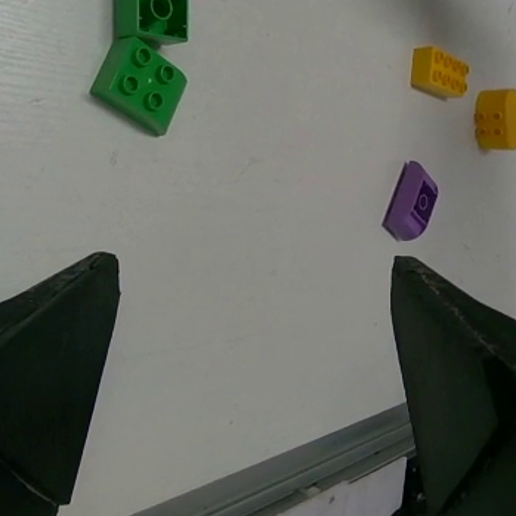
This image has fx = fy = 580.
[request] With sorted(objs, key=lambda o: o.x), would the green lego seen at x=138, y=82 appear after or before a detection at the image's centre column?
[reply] before
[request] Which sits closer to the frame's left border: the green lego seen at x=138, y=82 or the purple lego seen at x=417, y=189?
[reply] the green lego
